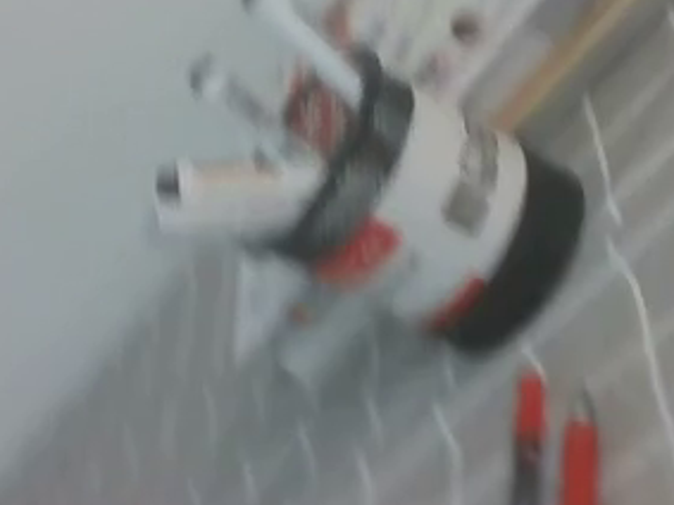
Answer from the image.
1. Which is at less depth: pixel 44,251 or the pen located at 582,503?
The pen located at 582,503 is the nearer one.
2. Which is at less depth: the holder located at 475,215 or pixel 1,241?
The holder located at 475,215 is the nearer one.
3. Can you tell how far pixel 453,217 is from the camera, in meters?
Roughly 0.507 m from the viewpoint.
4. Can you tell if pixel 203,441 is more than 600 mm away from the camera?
Yes.
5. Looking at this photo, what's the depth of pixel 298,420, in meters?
The depth is 0.664 m.
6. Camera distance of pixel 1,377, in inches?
It's 39.4 in away.
